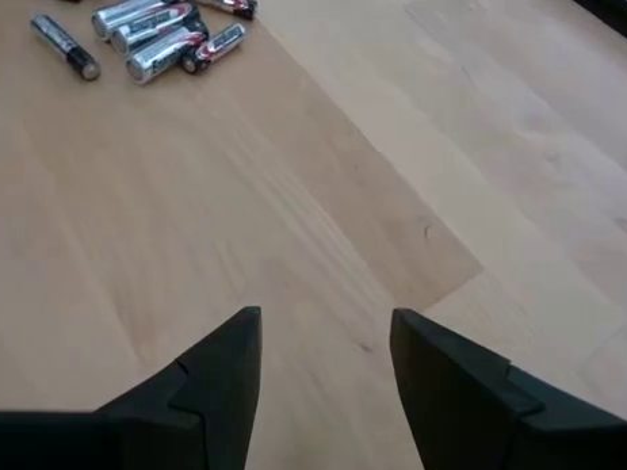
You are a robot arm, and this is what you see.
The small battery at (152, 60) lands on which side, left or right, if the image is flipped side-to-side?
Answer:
right
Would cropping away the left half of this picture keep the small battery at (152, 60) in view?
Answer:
no
